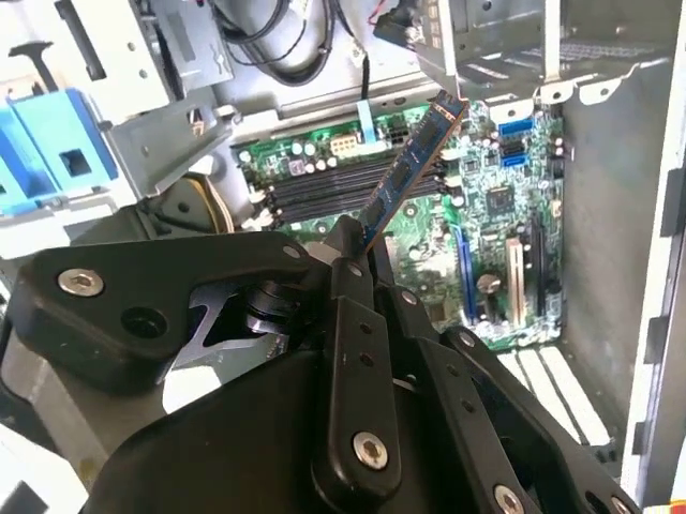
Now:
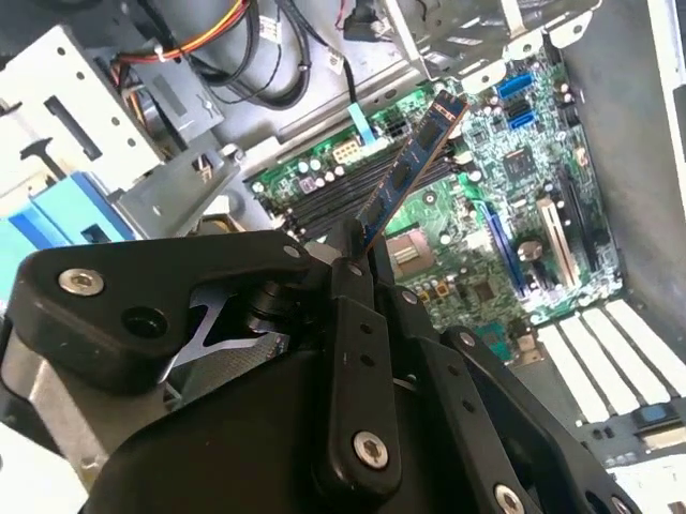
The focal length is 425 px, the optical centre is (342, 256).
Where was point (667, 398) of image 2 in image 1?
hidden
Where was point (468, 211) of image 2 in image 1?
[443, 233]
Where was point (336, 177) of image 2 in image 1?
[327, 167]
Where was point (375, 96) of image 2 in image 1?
[384, 99]
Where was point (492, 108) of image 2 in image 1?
[491, 142]
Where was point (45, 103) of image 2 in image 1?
[56, 4]
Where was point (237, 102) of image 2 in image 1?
[248, 65]
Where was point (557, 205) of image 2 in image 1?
[524, 247]
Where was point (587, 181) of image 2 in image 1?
[555, 232]
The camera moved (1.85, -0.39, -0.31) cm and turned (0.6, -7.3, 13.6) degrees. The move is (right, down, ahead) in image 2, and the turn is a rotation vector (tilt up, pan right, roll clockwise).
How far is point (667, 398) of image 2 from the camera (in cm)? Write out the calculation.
Match in image 1: hidden, so can't triangulate
Estimated depth ≈ 28.9 cm
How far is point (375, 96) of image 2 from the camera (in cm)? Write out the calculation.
Match in image 1: (384, 99)
Lens distortion: small
With the camera's turn undone = (384, 99) rotated by (-0.6, 7.3, -13.6) degrees = (400, 90)
Parallax in x = 400 − 375 = 25 px
Pixels from centre = 400 − 342 = 58 px
Depth = (focal length × move right − pixels from centre × move ahead) ÷ parallax = (425 × 1.85 − 58 × (-0.31)) ÷ 25 = (786.25 − (-17.98)) ÷ 25 = 804.23 ÷ 25 = 32.2 cm
